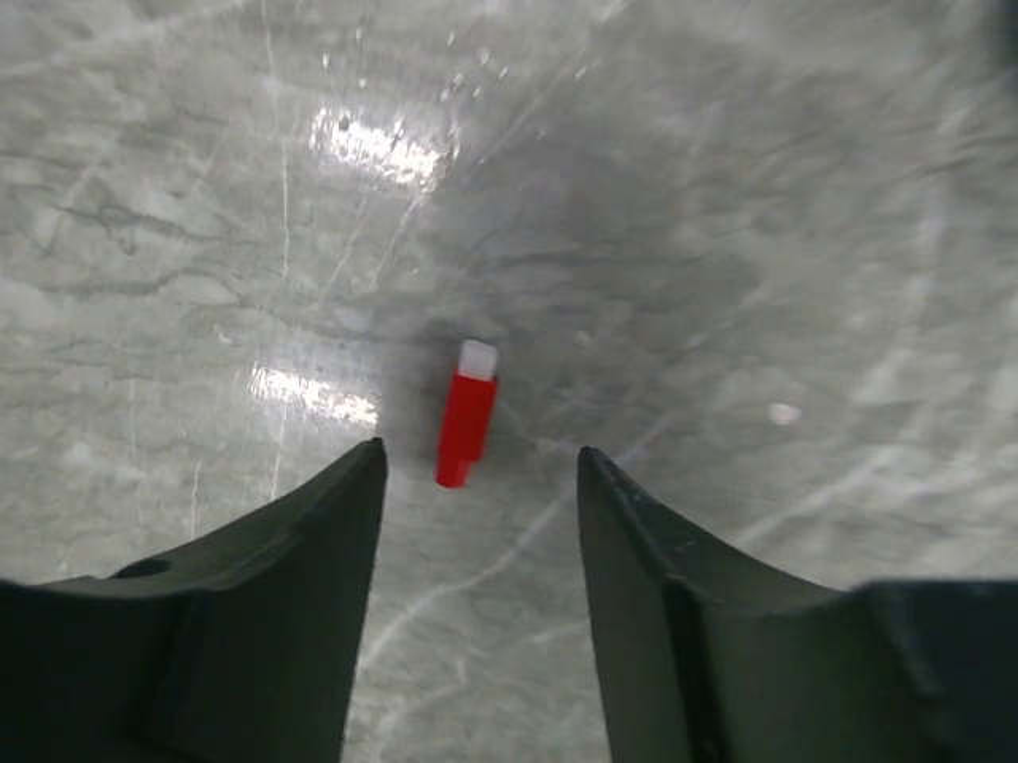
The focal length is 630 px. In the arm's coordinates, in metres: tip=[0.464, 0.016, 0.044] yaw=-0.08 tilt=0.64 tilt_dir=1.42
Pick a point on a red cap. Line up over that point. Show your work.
Red cap: pixel (465, 417)
Going straight down, the gripper lands at: (481, 434)
Error right in the picture ≈ -0.004 m
Error up in the picture ≈ 0.006 m
Picture right, in the arm's axes = (cos(yaw), sin(yaw)) = (cos(-0.08), sin(-0.08)) = (0.997, -0.080)
Picture up, in the arm's axes = (-sin(yaw), cos(yaw)) = (0.080, 0.997)
Move = error right × picture right + error up × picture up = -0.004 × (0.997, -0.080) + 0.006 × (0.080, 0.997) = (-0.004, 0.006) m
Target = tip + move = (0.464, 0.016) + (-0.004, 0.006) = (0.460, 0.022) m
Length of the move = √((-0.004)² + 0.006²) = 0.007 m
Lined up before moving (within 0.02 m)? 0.007 < 0.02, so yes
